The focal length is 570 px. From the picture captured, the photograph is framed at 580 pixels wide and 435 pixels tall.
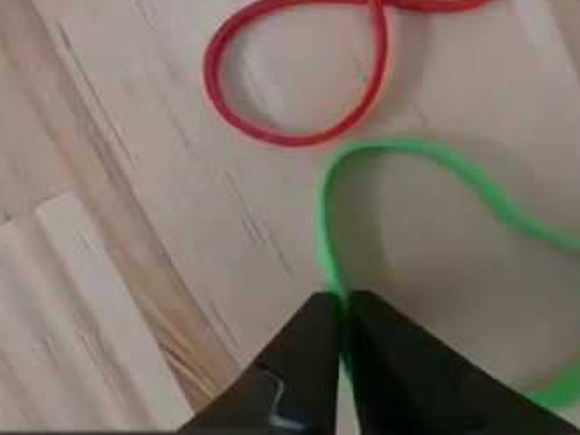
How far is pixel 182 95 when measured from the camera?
9.4 cm

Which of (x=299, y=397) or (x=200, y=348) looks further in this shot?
(x=200, y=348)

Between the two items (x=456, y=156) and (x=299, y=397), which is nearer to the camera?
(x=299, y=397)

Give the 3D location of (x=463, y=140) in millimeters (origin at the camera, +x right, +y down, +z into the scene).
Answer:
(28, -12, 90)

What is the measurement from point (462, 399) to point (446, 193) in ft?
0.12

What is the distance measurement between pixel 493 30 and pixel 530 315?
0.05 metres

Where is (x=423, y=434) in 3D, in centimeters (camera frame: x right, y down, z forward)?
(1.5, 2.4, 6.2)

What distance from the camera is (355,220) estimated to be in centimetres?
9.4

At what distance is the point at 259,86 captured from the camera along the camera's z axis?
93 mm

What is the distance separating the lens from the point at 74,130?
0.10 m

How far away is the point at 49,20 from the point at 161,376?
0.209ft

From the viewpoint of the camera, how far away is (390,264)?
0.09 metres

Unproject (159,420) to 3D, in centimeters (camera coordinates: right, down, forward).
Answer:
(-2.3, 3.7, 10.2)

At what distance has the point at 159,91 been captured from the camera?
94 millimetres

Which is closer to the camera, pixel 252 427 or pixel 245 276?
pixel 252 427

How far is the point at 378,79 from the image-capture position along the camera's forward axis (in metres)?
0.09

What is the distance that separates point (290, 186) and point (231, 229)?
13 mm

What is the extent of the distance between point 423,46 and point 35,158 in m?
0.07

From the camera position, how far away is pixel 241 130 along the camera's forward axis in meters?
0.09

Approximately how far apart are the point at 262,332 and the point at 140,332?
22mm

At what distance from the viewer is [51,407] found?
10.4cm
